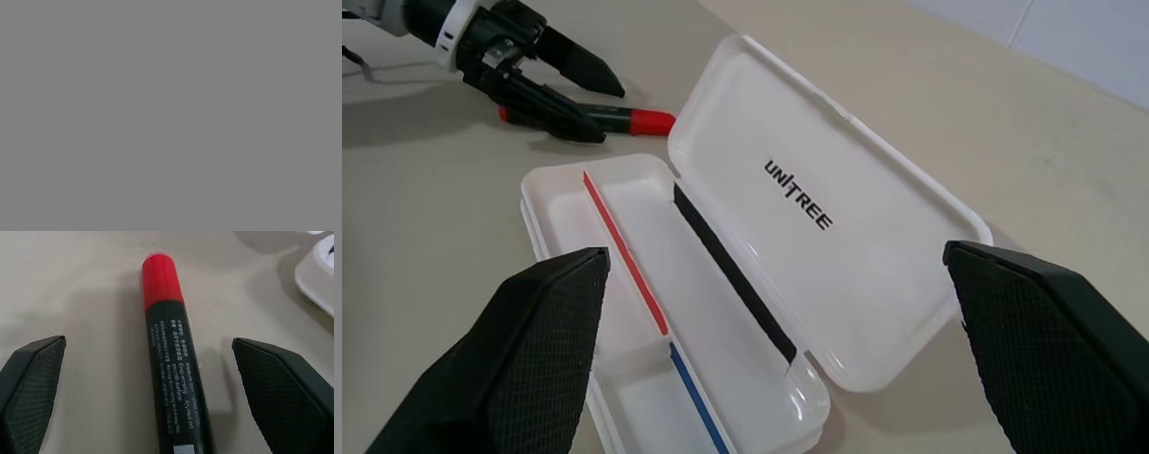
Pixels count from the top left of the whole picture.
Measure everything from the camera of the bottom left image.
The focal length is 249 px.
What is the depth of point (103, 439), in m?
0.10
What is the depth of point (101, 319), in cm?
12.6
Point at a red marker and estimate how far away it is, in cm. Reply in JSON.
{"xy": [170, 356], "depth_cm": 9.5}
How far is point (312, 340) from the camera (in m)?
0.11
